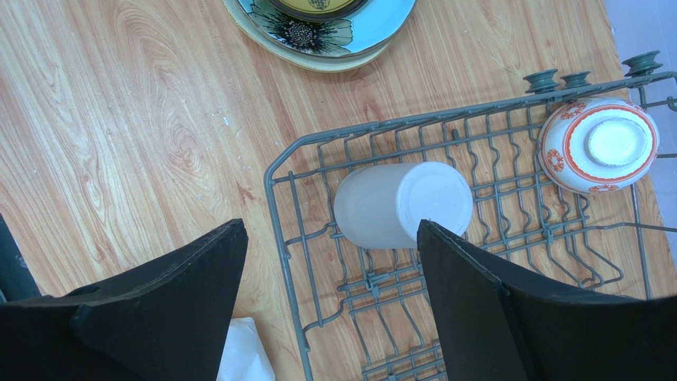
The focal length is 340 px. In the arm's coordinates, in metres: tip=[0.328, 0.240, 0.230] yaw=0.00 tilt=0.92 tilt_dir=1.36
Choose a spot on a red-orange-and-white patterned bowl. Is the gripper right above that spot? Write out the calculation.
Red-orange-and-white patterned bowl: pixel (598, 138)
Where the gripper would land: (283, 207)
Gap right in the picture: about 0.306 m
Gap up in the picture: about 0.067 m
Picture right, in the arm's axes = (cos(yaw), sin(yaw)) = (cos(0.00), sin(0.00)) = (1.000, 0.000)
Picture up, in the arm's axes = (-sin(yaw), cos(yaw)) = (0.000, 1.000)
Move = gap right * picture right + gap up * picture up = 0.306 * (1.000, 0.000) + 0.067 * (0.000, 1.000) = (0.306, 0.067) m
Target = tip + move = (0.328, 0.240) + (0.306, 0.067) = (0.634, 0.307) m
Length of the move = sqrt(0.306^2 + 0.067^2) = 0.313 m
Lined up (within 0.02 m)? 0.313 >= 0.02, so no
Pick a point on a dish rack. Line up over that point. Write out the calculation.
Dish rack: pixel (356, 287)
Where the gripper would land: (283, 207)
Gap right in the picture: about 0.078 m
Gap up in the picture: about -0.089 m
Picture right, in the arm's axes = (cos(yaw), sin(yaw)) = (cos(0.00), sin(0.00)) = (1.000, 0.000)
Picture up, in the arm's axes = (-sin(yaw), cos(yaw)) = (0.000, 1.000)
Move = gap right * picture right + gap up * picture up = 0.078 * (1.000, 0.000) + (-0.089) * (0.000, 1.000) = (0.078, -0.089) m
Target = tip + move = (0.328, 0.240) + (0.078, -0.089) = (0.406, 0.151) m
Length of the move = sqrt(0.078^2 + (-0.089)^2) = 0.118 m
Already lined up (within 0.02 m)? 0.118 >= 0.02, so no
